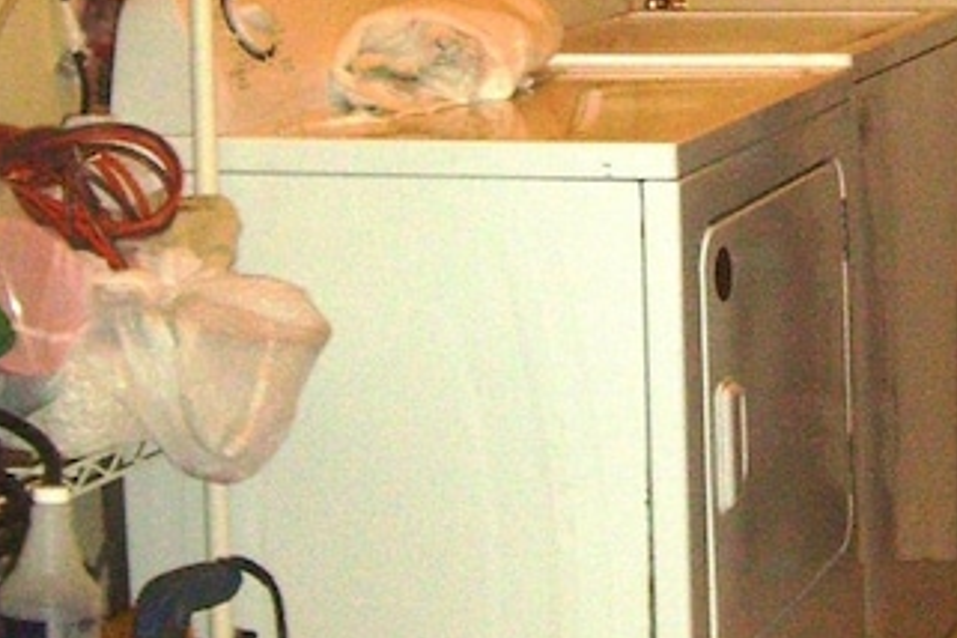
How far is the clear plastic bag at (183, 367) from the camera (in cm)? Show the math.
Edge pixels: (180, 249), (88, 459)
True span ~ 21.6 cm
Apparent span = sqrt((180 - 88)**2 + (459 - 249)**2) = 229 px
Focal length ~ 2740 px
Distance from the camera = focal length * true span / apparent span = 2740 * 21.6 / 229 = 258.4 cm
